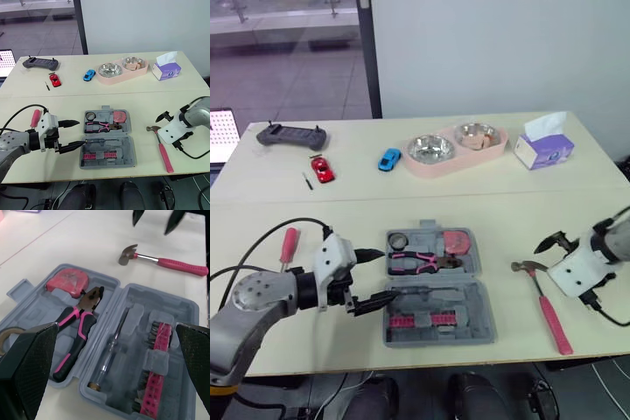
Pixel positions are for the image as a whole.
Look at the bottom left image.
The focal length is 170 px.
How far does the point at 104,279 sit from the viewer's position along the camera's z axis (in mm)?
299

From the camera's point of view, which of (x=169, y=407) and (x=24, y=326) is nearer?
(x=169, y=407)

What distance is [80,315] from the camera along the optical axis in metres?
0.249

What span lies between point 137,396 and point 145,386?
0.55 inches

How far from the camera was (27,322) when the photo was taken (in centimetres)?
23.6

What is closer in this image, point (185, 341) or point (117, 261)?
point (185, 341)

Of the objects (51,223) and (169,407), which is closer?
(169,407)

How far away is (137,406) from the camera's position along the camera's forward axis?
17.6 cm

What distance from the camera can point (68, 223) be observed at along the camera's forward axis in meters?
0.467

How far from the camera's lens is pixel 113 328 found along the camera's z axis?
23.5cm

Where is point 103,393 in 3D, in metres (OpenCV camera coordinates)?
(-0.002, 0.084, 0.184)

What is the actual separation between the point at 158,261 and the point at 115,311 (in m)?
0.188

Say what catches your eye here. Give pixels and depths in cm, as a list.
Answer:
- slim tester screwdriver [110,350]: 21.6 cm

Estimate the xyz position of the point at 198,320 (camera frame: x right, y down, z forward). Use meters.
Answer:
(0.138, 0.008, 0.257)

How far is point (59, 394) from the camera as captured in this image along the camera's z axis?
184 mm

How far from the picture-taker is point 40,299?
0.264 metres

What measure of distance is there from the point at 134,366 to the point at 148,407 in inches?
1.83

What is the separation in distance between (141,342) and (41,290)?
173 mm
